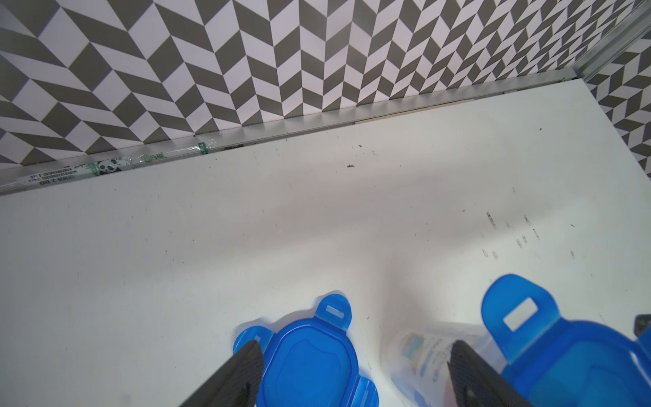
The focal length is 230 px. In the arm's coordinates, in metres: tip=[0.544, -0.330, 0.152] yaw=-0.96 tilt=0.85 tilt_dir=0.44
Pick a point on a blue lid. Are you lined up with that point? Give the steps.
Blue lid: pixel (310, 375)
Going straight down, the gripper lands at: (320, 327)
Gap right in the image ≈ -0.007 m
Gap up in the image ≈ -0.035 m
Image right, in the arm's axes = (cos(yaw), sin(yaw)) = (cos(-0.96), sin(-0.96)) = (0.574, -0.819)
Image up, in the arm's axes = (-sin(yaw), cos(yaw)) = (0.819, 0.574)
Move = gap right × image right + gap up × image up = -0.007 × (0.574, -0.819) + (-0.035) × (0.819, 0.574) = (-0.033, -0.014) m
Target = tip + move = (0.544, -0.330) + (-0.033, -0.014) = (0.511, -0.344) m
Distance to move = √((-0.033)² + (-0.014)²) = 0.036 m
Lined up (within 0.02 m)? 0.036 ≥ 0.02, so no
